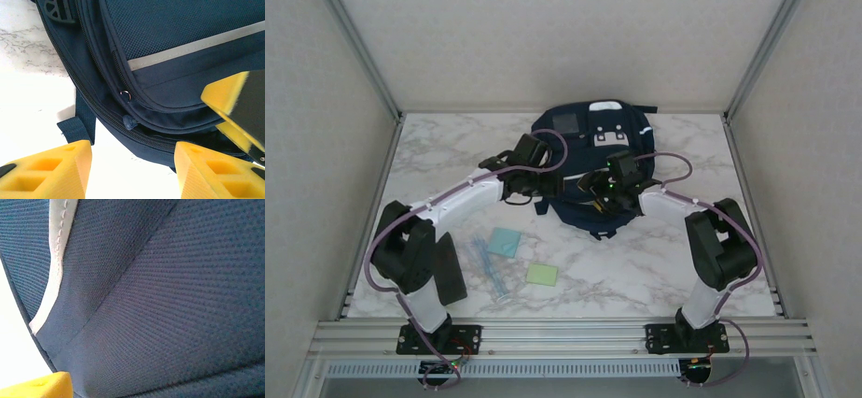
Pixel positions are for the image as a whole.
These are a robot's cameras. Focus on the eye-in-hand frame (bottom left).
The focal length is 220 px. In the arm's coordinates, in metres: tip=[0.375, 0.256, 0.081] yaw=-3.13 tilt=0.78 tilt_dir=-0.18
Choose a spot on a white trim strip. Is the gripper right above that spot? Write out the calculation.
White trim strip: pixel (59, 246)
Going straight down, the gripper lands at: (147, 380)
Error right in the image ≈ -0.031 m
Error up in the image ≈ 0.055 m
Image right, in the arm's axes = (cos(yaw), sin(yaw)) = (cos(-3.13), sin(-3.13)) = (-1.000, -0.012)
Image up, in the arm's axes = (-sin(yaw), cos(yaw)) = (0.012, -1.000)
Move = error right * image right + error up * image up = -0.031 * (-1.000, -0.012) + 0.055 * (0.012, -1.000) = (0.032, -0.055) m
Target = tip + move = (0.375, 0.256) + (0.032, -0.055) = (0.407, 0.201) m
Length of the move = sqrt(0.032^2 + (-0.055)^2) = 0.064 m
Lined up (within 0.02 m)? 0.064 >= 0.02, so no
